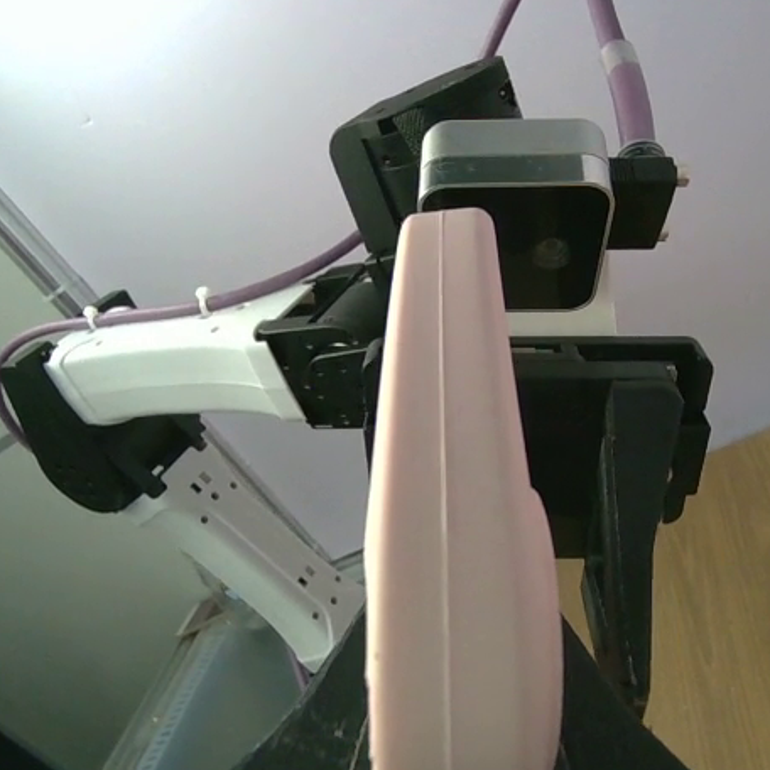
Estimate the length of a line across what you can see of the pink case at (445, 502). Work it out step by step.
Real size: about 1.7 cm
Edge pixels: (369, 504), (540, 501)
Size in pixels = sqrt((540 - 369)^2 + (504 - 501)^2) = 171 px
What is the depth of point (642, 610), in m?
0.138
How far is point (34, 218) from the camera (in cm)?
68.5
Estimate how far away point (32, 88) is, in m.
0.616
